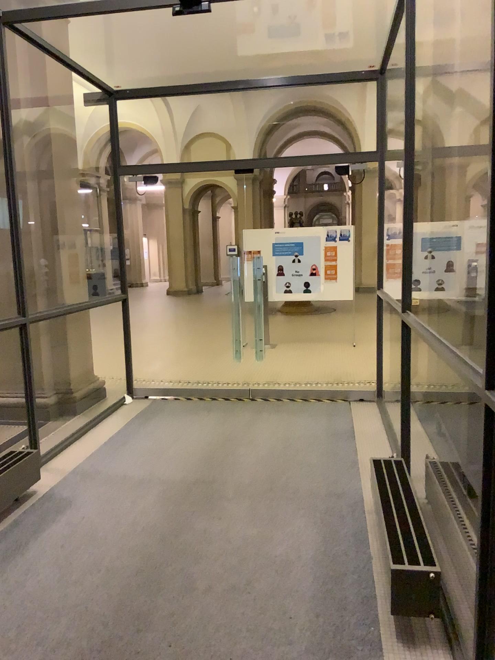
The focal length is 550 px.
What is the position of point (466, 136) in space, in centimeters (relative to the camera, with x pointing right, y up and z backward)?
(183, 154, -454)

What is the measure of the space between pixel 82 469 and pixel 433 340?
2.77 m

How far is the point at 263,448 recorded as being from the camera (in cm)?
435

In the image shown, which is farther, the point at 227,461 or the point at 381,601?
the point at 227,461

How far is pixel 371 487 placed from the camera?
9.72 ft

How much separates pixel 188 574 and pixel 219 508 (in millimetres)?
707

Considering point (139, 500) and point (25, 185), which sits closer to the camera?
point (139, 500)

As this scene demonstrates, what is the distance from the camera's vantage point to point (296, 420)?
496 cm

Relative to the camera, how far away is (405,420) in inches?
115

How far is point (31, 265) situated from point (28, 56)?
1.56 metres

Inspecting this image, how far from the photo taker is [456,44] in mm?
4492

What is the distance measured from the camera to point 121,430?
480 centimetres

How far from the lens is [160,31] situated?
4.16 metres

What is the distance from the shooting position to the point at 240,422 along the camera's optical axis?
4941 mm

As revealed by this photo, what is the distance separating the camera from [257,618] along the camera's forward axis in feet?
7.75

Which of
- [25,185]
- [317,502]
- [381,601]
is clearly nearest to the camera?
[381,601]

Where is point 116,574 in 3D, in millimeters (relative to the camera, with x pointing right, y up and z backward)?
(-643, -1244, -2701)

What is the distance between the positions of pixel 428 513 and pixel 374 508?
39 cm

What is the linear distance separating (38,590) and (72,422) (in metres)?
2.40

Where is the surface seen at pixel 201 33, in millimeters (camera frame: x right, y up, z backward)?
(-353, 2250, -4258)

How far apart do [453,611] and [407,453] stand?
0.75 m

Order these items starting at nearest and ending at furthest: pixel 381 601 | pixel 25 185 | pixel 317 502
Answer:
pixel 381 601 → pixel 317 502 → pixel 25 185

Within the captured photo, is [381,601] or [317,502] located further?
[317,502]
